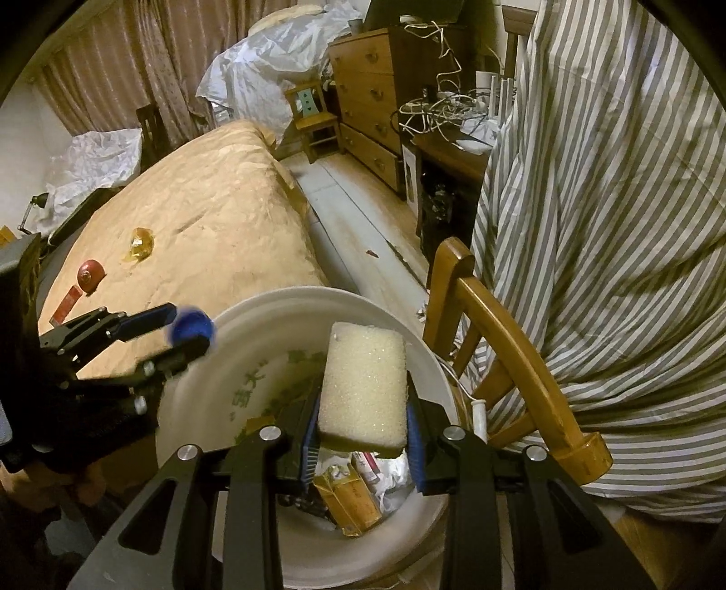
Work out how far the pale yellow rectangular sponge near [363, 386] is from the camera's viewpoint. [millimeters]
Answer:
102mm.
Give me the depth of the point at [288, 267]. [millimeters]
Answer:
332mm.
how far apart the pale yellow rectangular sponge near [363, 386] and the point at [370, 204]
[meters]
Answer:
1.316m.
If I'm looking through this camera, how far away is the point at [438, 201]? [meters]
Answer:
0.827m.
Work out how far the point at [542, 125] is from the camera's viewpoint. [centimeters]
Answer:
32.5cm.
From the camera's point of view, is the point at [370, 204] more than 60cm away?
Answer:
Yes.
